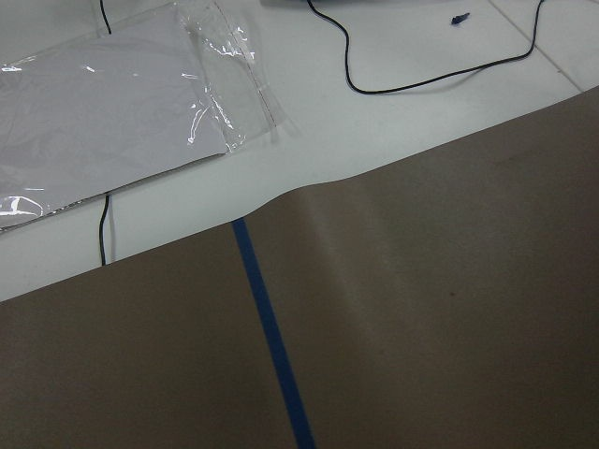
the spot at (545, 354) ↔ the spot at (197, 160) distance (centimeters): 24.6
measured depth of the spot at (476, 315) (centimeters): 25.6
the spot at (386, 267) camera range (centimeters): 27.6
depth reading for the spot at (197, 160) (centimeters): 30.3
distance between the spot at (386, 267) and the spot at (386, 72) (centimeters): 18.2
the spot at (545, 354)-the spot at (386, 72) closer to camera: spot at (545, 354)
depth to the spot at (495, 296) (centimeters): 26.1
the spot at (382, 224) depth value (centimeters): 29.5
